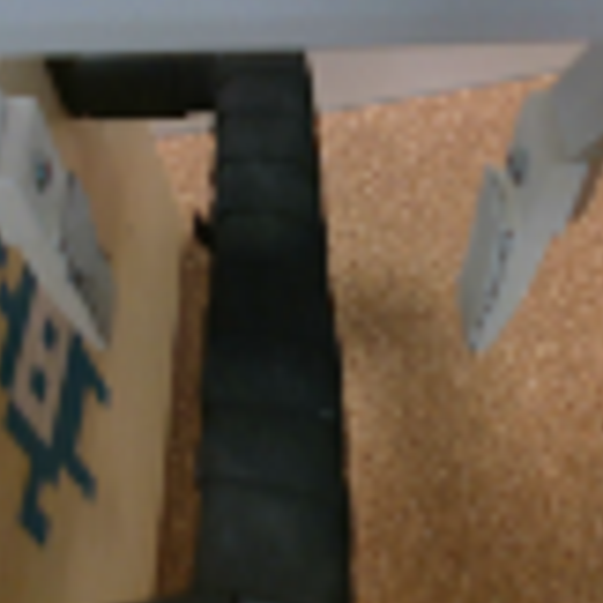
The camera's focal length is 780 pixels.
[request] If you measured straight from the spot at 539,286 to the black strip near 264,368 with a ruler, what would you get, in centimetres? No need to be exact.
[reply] 22
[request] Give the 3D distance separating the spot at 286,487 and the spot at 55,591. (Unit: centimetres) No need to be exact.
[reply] 9
